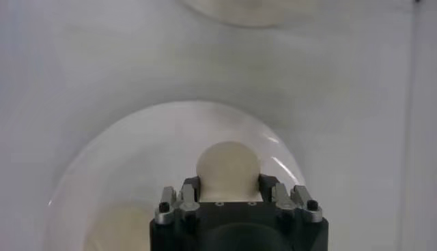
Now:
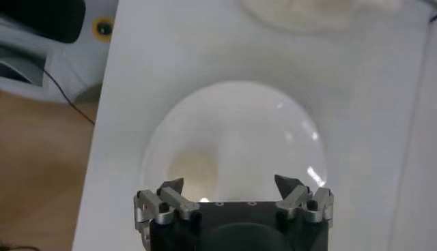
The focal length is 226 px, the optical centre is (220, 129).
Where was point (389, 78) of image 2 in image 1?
[386, 72]
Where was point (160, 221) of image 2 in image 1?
on the gripper
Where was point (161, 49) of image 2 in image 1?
[61, 63]
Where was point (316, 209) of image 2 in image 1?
on the gripper
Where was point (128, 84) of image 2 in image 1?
[12, 121]
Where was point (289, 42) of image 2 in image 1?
[250, 36]
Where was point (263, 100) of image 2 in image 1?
[221, 121]
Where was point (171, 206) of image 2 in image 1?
on the gripper
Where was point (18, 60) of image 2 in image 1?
out of view
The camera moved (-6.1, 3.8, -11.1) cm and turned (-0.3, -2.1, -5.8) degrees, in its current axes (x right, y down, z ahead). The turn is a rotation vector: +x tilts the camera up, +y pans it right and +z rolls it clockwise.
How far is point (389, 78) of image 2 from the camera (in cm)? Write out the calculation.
Match in image 1: (386, 72)
Lens distortion: small
With the camera's turn undone = (386, 72) rotated by (0.3, 2.1, 5.8) degrees = (404, 87)
Disparity in x = 404 - 389 = 15 px
Pixels from centre = 404 - 220 = 184 px
Depth = (focal length * move right - pixels from centre * move ahead) / disparity = (226 * (-6.1) - 184 * (-11.1)) / 15 = (-1378.6 - (-2042.4)) / 15 = 663.8 / 15 = 44.3 cm
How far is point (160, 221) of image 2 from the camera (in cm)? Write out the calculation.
Match in image 1: it moves with the camera, so can't triangulate
Estimated depth ~ 14.6 cm
